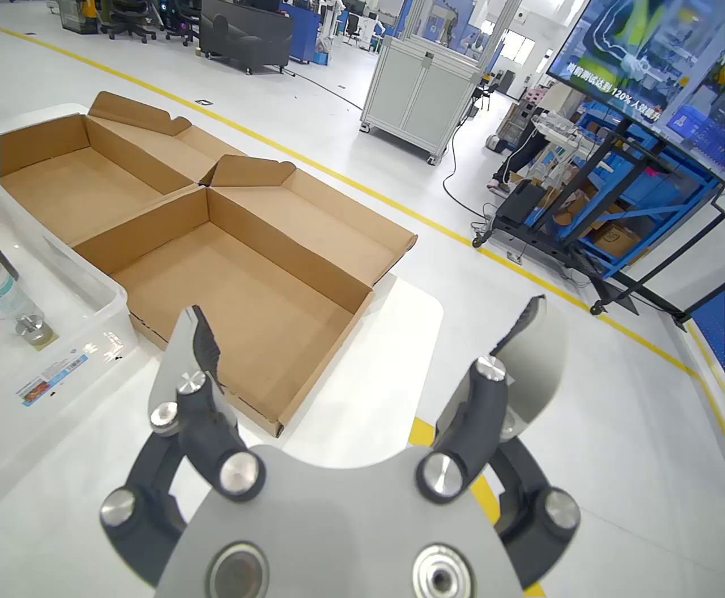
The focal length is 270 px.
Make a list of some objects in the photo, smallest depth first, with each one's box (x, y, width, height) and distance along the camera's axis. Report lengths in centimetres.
1. open brown cardboard box: [75, 156, 341, 279], 45.3 cm
2. open brown cardboard box: [0, 92, 240, 154], 45.8 cm
3. open brown cardboard box: [592, 216, 62, 42], 194.8 cm
4. black sofa: [199, 0, 94, 75], 270.4 cm
5. black office chair: [95, 0, 61, 44], 278.8 cm
6. black office chair: [165, 0, 36, 46], 303.5 cm
7. blue cabinet: [279, 2, 42, 60], 341.3 cm
8. black office chair: [346, 13, 14, 33], 520.0 cm

